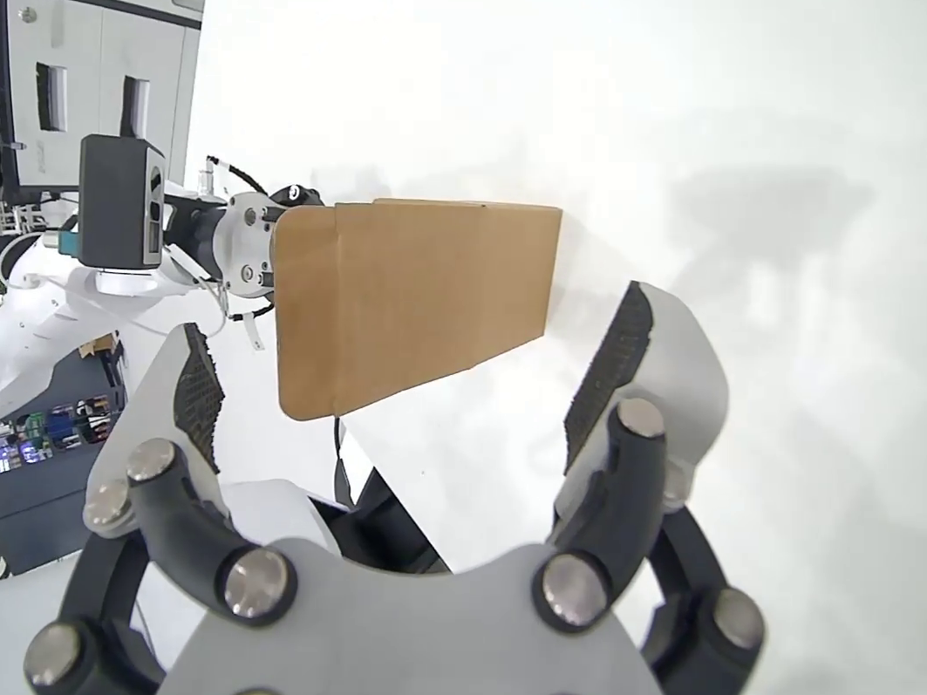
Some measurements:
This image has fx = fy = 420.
Is the carton seen at x=415, y=300's width under 20 centimetres? Return a boolean. true
